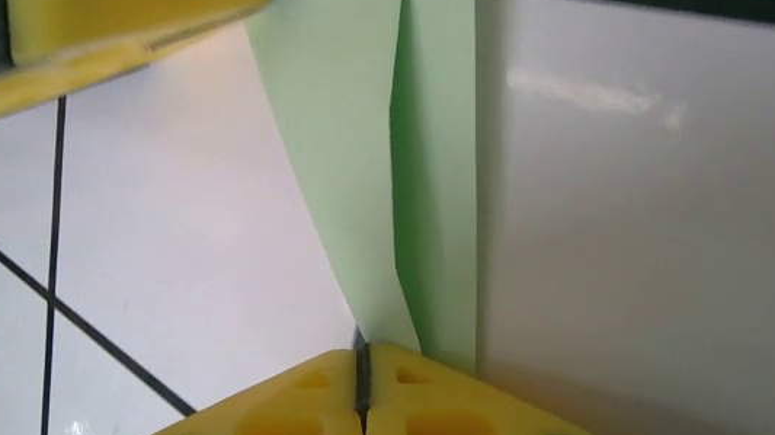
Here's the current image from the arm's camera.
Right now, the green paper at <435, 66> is 5.1 centimeters from the gripper tips.
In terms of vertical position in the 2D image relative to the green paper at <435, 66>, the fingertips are further down.
